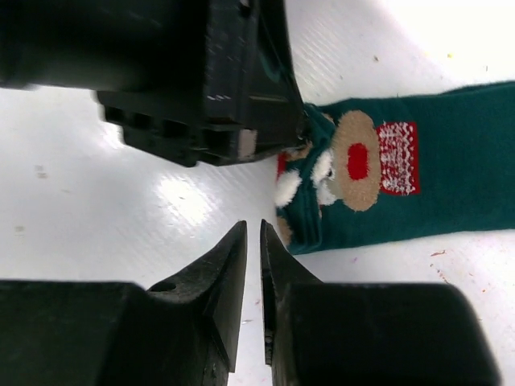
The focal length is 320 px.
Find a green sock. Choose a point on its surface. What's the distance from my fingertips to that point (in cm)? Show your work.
Where the fingertips would meet: pixel (252, 230), depth ≈ 14.9 cm
Green sock: pixel (392, 169), depth ≈ 17.8 cm
Forward = object depth - fingertip depth = 17.8 - 14.9 = 2.9 cm
Right of the fingertips ≈ 7.8 cm
Down from the fingertips ≈ -3.1 cm
Straight-line distance = sqrt(forward^2 + right^2 + down^2) = sqrt(2.9^2 + 7.8^2 + (-3.1)^2) = 8.9 cm
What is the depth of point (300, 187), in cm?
17.7
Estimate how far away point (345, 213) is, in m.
0.183
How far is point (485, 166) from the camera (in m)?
0.177
